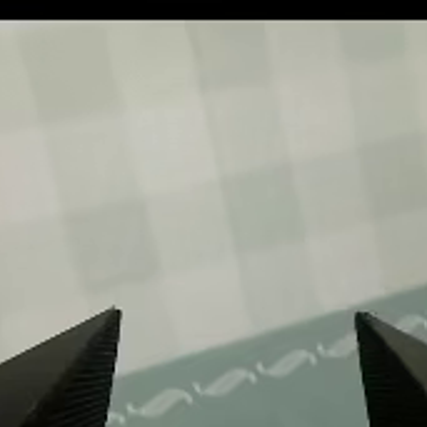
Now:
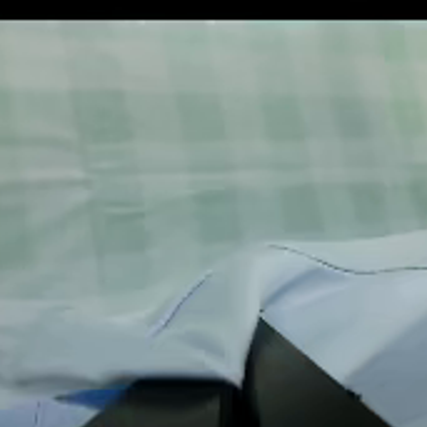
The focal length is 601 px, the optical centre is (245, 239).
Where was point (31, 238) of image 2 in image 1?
[110, 59]
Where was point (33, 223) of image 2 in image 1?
[112, 39]
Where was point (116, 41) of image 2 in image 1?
out of view
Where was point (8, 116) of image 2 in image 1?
out of view
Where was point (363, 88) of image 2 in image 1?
out of view
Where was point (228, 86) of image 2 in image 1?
out of view
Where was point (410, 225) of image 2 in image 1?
out of view
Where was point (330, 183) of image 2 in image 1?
out of view
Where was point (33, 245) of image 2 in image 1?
[114, 69]
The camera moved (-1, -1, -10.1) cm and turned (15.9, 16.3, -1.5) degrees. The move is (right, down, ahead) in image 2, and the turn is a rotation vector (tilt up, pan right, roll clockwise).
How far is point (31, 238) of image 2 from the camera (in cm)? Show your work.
In image 1: (110, 59)
Lens distortion: small
With the camera's turn undone = (110, 59) rotated by (-15.9, -16.3, 1.5) degrees = (-74, 216)
Disparity in x = -74 - 31 = -105 px
Pixels from centre = -74 - 245 = -319 px
Depth = (focal length * move right - pixels from centre * move ahead) / disparity = (601 * (-1) - (-319) * (-10.1)) / (-105) = (-601 - 3221.9) / (-105) = -3822.9 / (-105) = 36.4 cm
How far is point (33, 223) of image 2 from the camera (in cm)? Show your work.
In image 1: (112, 39)
Lens distortion: small
With the camera's turn undone = (112, 39) rotated by (-15.9, -16.3, 1.5) degrees = (-69, 196)
Disparity in x = -69 - 33 = -102 px
Pixels from centre = -69 - 245 = -314 px
Depth = (focal length * move right - pixels from centre * move ahead) / disparity = (601 * (-1) - (-314) * (-10.1)) / (-102) = (-601 - 3171.4) / (-102) = -3772.4 / (-102) = 37.0 cm
